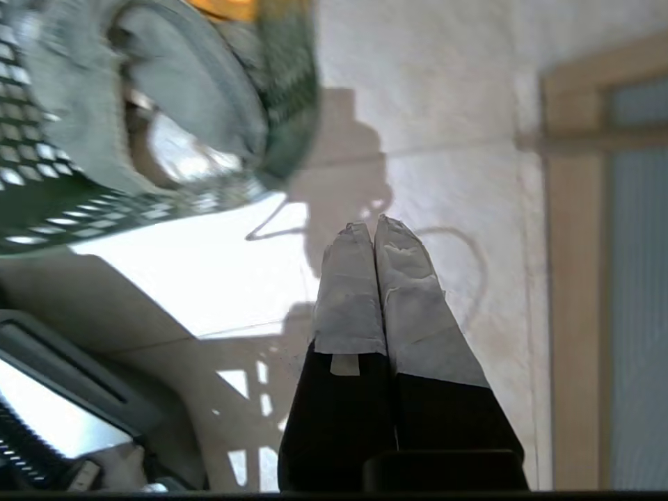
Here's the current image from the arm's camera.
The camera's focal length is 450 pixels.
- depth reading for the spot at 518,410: 28.7 inches.
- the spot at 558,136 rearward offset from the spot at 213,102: 7.6 inches.
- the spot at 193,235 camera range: 23.6 inches.
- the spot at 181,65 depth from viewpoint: 16.5 inches.
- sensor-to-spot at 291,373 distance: 25.6 inches.
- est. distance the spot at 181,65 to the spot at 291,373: 16.9 inches.
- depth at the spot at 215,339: 24.4 inches.
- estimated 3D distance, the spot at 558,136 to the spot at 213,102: 18.7 inches.
